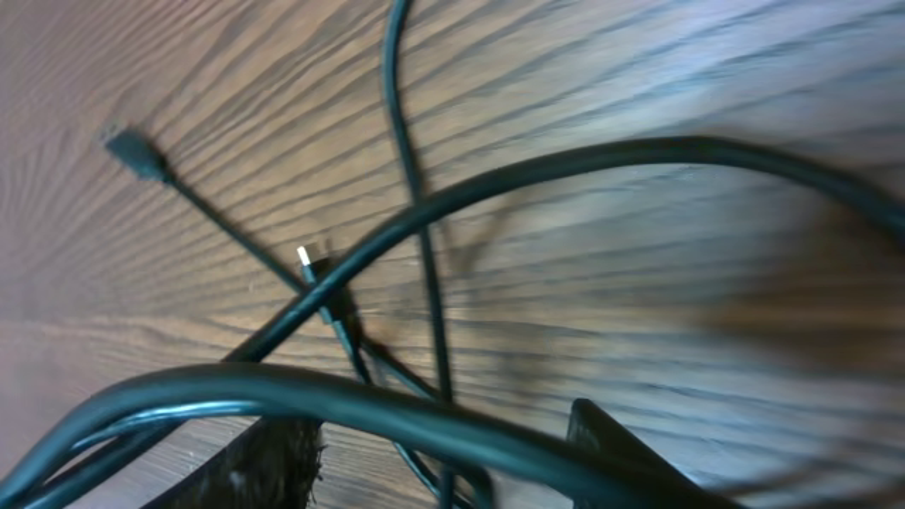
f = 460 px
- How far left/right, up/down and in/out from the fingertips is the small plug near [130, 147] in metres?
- In gripper coordinates, the offset from the fingertips to the small plug near [130, 147] is 0.165 metres left, 0.023 metres up and 0.163 metres forward.
